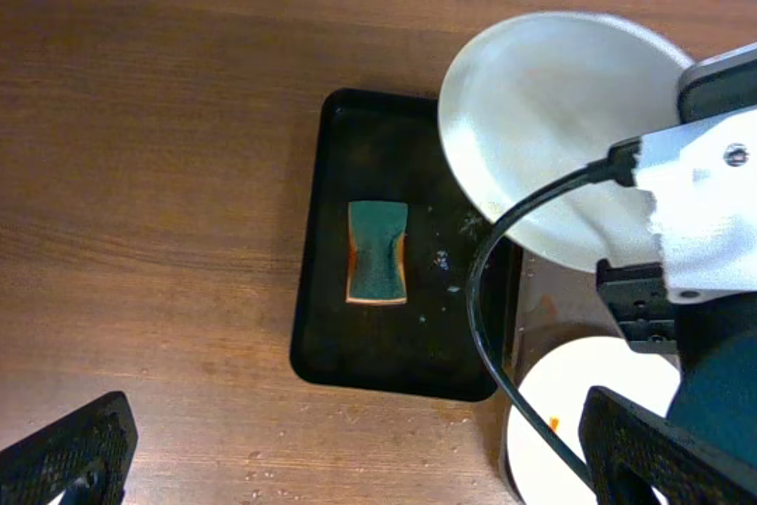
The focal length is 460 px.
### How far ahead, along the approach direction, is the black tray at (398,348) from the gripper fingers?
Along where the gripper points, the separation between its tips and the black tray at (398,348) is 0.283m.

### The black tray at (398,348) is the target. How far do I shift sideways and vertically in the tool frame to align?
The alignment correction needed for the black tray at (398,348) in gripper coordinates is 0.034m to the right and 0.203m down.

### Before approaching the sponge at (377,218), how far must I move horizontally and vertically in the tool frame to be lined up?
To line the gripper up with the sponge at (377,218) in its own frame, it should move 0.014m to the right and 0.085m down.

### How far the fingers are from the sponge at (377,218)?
The straight-line distance between the gripper tips and the sponge at (377,218) is 0.336m.

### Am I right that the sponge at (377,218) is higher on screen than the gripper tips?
Yes.

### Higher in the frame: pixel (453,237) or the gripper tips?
Pixel (453,237) is higher in the frame.

